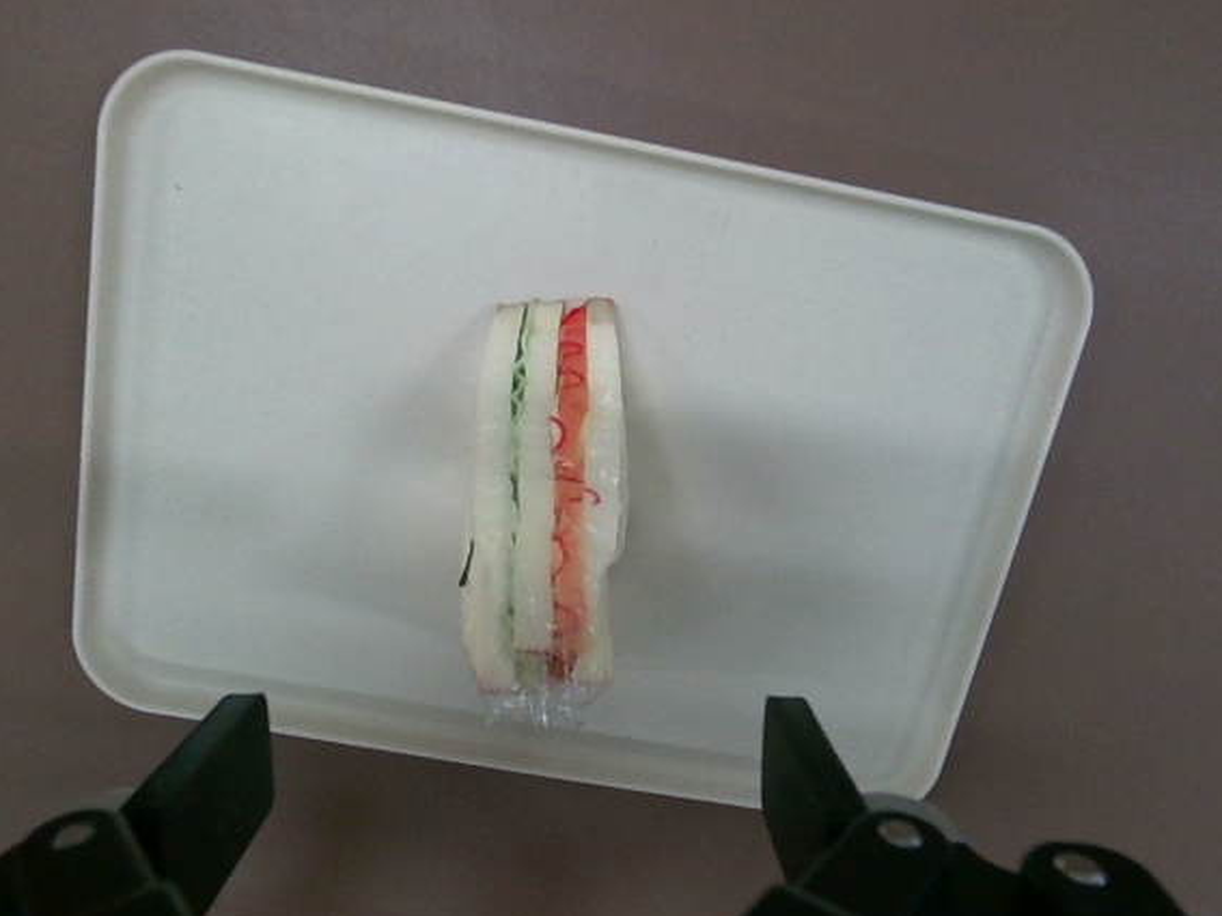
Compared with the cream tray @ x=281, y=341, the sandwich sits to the right in the photo.
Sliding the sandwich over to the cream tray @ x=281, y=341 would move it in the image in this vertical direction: up.
